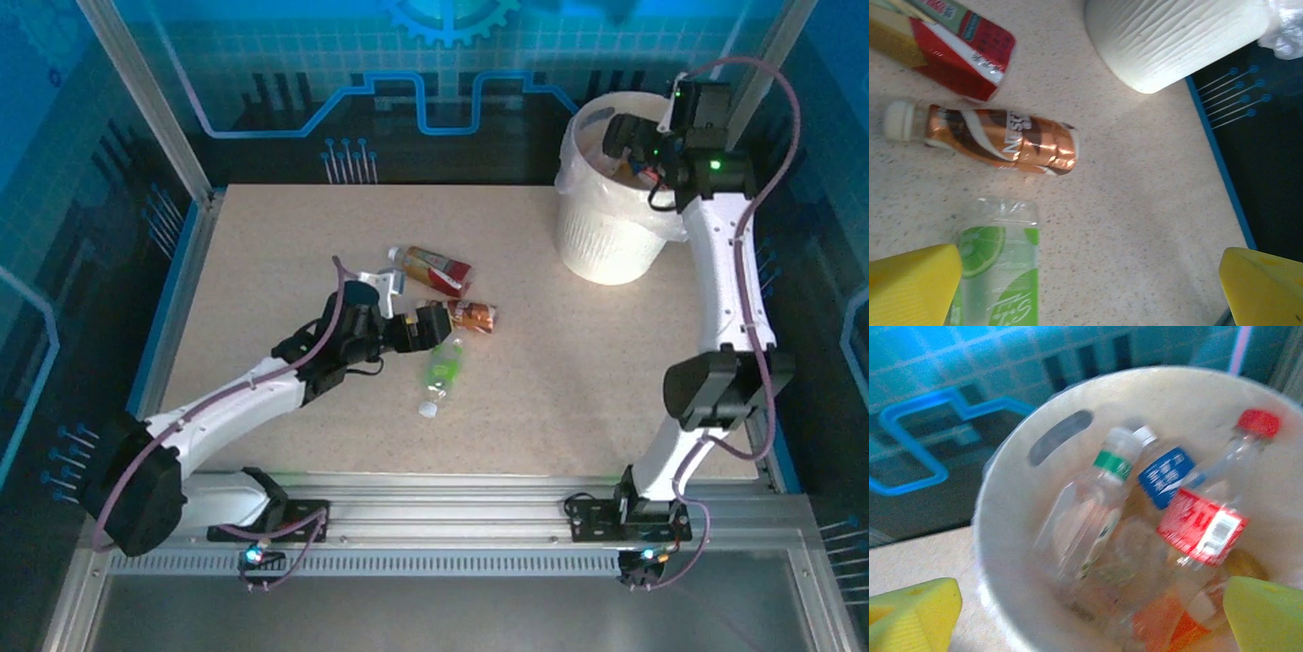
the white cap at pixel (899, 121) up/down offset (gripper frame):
Up 0.4 in
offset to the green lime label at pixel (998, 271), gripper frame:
Left 2.5 in; down 3.2 in; forward 2.4 in
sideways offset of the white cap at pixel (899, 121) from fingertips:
Left 5.8 in
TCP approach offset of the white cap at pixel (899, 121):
4.9 in
